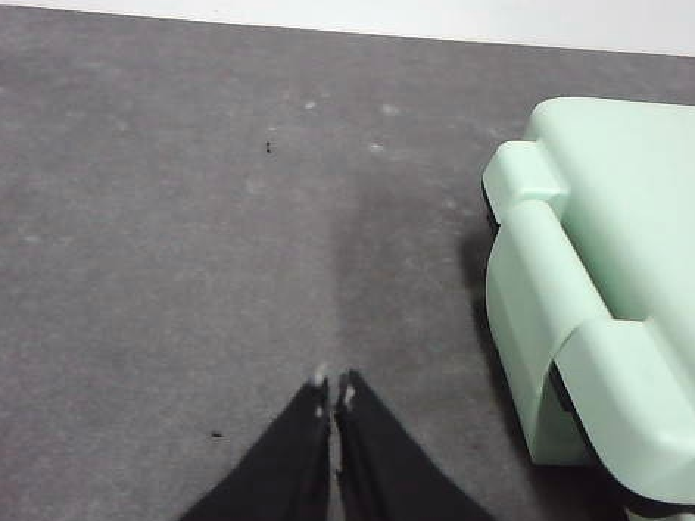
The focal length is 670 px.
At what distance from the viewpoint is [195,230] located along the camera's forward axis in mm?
361

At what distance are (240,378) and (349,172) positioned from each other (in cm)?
19.3

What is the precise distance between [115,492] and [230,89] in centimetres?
36.8

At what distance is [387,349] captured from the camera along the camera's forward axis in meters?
0.300

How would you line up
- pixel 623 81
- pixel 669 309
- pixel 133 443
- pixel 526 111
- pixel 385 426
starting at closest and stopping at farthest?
pixel 385 426 → pixel 669 309 → pixel 133 443 → pixel 526 111 → pixel 623 81

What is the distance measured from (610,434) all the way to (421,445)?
8.8 cm

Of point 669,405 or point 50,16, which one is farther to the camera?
point 50,16

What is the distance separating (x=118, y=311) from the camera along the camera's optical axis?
0.303 meters

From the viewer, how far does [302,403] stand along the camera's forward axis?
10.6 centimetres

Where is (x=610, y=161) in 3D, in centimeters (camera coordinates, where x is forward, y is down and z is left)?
(27.8, -4.1, -10.8)

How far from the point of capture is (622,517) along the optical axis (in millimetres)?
241

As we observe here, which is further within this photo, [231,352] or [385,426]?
[231,352]

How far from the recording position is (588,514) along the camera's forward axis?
24.1 centimetres

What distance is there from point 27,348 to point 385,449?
9.24 inches

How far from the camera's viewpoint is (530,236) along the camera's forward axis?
257 mm

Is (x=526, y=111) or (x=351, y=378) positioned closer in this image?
(x=351, y=378)

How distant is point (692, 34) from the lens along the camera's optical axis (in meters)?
0.703

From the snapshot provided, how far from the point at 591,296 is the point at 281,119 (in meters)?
0.318

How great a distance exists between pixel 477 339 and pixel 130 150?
0.254 meters

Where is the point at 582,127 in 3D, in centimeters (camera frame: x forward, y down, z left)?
(30.5, -6.1, -10.7)

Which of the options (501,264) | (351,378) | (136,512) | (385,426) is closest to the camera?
(385,426)

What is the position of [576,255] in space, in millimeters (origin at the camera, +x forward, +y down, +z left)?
(245, -2, -83)

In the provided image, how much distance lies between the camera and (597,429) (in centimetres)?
19.2
